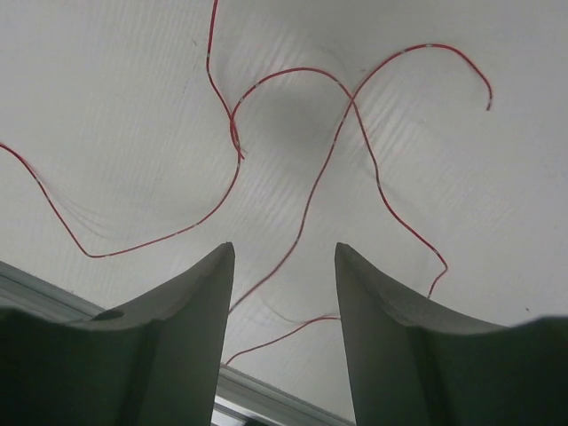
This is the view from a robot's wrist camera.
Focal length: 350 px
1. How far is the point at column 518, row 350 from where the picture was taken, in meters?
I'd say 0.037 meters.
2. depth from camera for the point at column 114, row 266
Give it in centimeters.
Depth: 27.4 centimeters.
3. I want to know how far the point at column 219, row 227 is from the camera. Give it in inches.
About 9.9 inches from the camera.
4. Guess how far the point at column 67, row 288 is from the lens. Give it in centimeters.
Its depth is about 28.7 centimeters.
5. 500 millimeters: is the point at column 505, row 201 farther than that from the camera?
No
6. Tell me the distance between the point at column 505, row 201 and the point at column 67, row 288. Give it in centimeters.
Just about 34.1 centimeters.
